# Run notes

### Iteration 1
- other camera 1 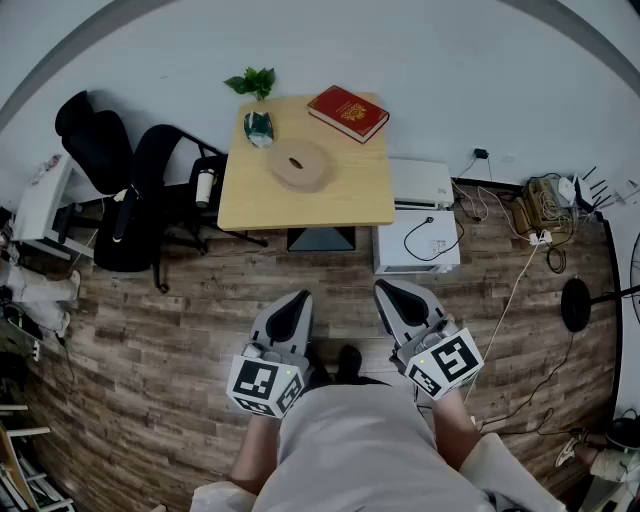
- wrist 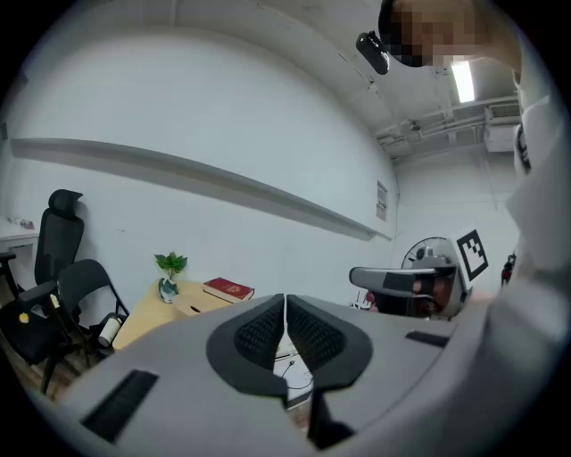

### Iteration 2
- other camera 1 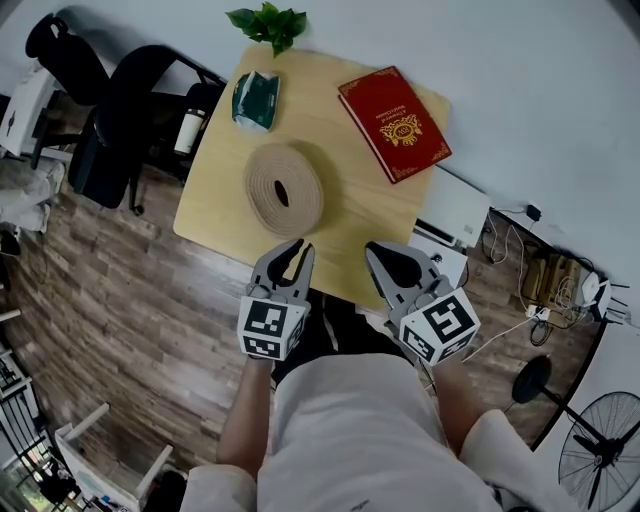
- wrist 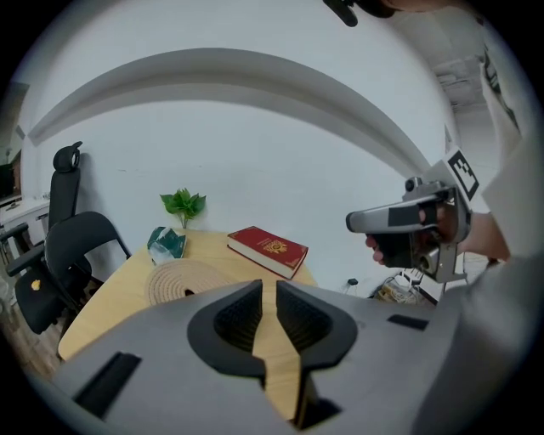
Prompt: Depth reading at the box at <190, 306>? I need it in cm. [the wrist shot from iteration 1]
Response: 45.8cm.

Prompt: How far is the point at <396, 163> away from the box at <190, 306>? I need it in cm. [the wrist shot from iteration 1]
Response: 370.1cm.

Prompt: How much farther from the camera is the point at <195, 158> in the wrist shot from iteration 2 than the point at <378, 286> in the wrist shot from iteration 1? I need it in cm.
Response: 34.3cm.

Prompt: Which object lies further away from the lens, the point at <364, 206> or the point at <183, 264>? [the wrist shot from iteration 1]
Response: The point at <364, 206>.

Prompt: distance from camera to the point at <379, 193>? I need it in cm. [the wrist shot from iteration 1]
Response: 183.2cm.

